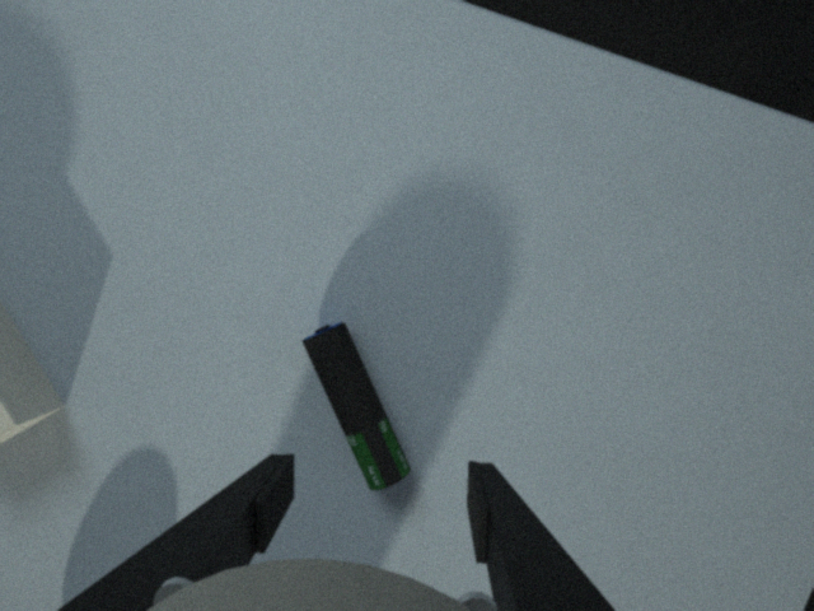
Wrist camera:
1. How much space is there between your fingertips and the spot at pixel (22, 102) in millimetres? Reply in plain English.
About 209 millimetres straight-line.
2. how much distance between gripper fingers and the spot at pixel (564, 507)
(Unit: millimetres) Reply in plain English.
Distance is 116 millimetres.
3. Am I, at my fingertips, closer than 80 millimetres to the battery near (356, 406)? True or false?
True
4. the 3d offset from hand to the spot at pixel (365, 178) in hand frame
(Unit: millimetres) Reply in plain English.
To get to the spot at pixel (365, 178): 12 millimetres to the left, 90 millimetres up and 83 millimetres forward.
